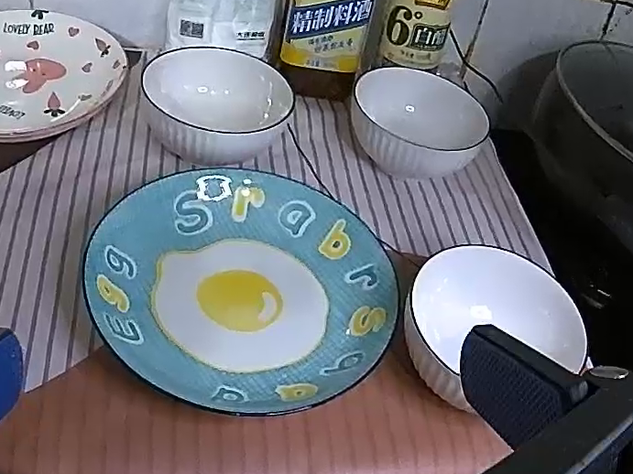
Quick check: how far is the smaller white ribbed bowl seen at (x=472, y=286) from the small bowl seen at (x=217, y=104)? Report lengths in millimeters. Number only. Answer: 260
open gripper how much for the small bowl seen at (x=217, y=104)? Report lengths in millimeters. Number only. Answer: 117
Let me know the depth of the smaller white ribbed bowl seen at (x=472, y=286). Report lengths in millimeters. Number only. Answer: 430
